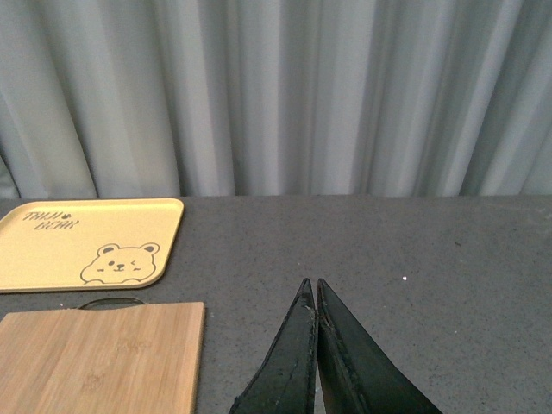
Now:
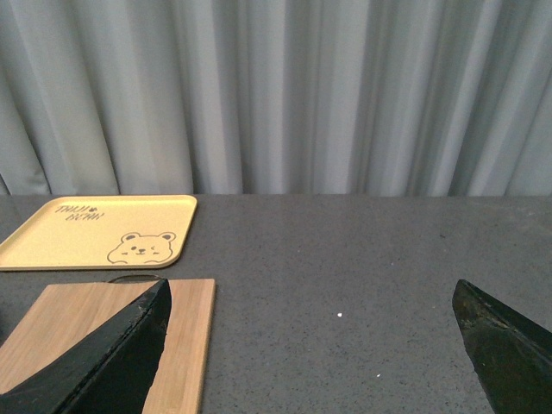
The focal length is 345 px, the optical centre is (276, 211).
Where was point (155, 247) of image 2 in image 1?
[136, 262]
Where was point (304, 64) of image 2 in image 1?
[302, 50]
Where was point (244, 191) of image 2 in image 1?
[236, 193]
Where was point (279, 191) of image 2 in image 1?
[274, 191]
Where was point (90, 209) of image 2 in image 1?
[64, 215]
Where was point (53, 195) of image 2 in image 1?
[22, 199]
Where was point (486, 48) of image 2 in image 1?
[508, 31]
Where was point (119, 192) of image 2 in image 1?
[97, 195]
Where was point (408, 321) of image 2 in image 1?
[428, 350]
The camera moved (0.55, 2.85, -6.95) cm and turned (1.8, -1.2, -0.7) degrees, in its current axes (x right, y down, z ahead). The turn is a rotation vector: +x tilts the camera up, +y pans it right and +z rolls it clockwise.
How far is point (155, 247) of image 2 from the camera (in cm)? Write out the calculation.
Same point in image 1: (136, 262)
Lens distortion: small
Corrected for the turn = (136, 262) rotated by (-1.8, 1.2, 0.7) degrees = (143, 271)
Shift in y = 271 - 247 = 24 px
Pixels from centre = 271 - 211 = 60 px
Depth = (focal length * move down - pixels from centre * move ahead) / shift = (345 * 2.85 - 60 * (-6.95)) / 24 = (983.25 - (-417)) / 24 = 1400.25 / 24 = 58.3 cm
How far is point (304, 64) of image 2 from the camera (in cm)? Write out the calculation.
Same point in image 1: (302, 50)
Lens distortion: small
Corrected for the turn = (302, 50) rotated by (-1.8, 1.2, 0.7) degrees = (311, 63)
Shift in x = 311 - 304 = 7 px, too small to triangulate
Depth by eye: about 65.9 cm
